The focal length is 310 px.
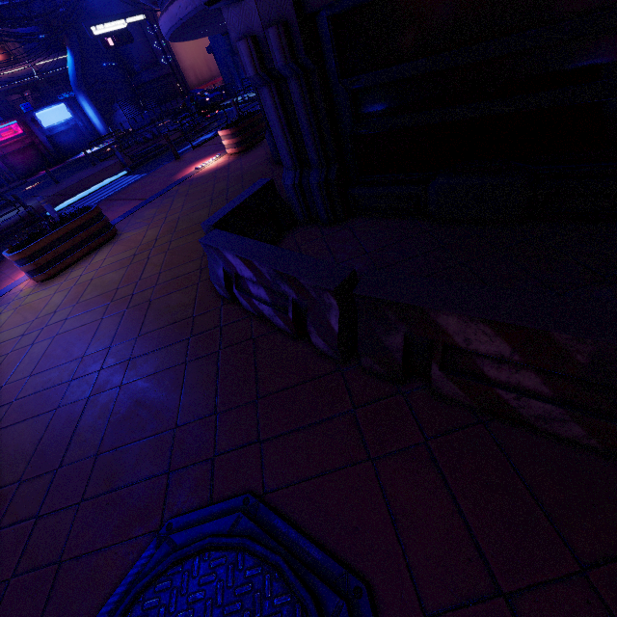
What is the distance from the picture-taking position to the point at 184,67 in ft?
130

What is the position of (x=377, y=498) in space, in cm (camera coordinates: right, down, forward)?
(49, 134, 217)

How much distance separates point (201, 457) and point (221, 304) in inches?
87.7

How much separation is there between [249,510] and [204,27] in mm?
6983

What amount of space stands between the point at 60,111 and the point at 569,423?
159 feet

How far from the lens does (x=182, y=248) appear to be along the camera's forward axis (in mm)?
6406

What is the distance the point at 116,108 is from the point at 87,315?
143 feet

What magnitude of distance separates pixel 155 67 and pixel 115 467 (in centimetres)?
4763

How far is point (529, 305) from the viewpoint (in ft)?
6.28

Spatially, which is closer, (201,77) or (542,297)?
(542,297)

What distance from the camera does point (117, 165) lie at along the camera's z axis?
18.2m

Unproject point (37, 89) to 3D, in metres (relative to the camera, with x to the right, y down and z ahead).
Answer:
(-32.30, -26.10, 36.72)

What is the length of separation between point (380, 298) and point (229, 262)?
2240 mm

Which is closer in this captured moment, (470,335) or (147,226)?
(470,335)

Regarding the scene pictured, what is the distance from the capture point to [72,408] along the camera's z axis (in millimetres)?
3807

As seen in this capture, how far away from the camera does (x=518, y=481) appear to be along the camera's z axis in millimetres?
2012

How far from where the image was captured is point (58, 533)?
268 centimetres

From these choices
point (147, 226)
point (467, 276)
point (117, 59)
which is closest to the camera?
point (467, 276)

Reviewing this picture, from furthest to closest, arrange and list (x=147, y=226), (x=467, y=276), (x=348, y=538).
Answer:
1. (x=147, y=226)
2. (x=467, y=276)
3. (x=348, y=538)

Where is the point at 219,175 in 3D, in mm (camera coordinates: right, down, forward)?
(-2805, -4169, 9703)

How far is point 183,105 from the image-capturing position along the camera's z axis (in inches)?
890

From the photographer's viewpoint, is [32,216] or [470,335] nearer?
[470,335]

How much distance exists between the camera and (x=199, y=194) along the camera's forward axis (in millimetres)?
8891
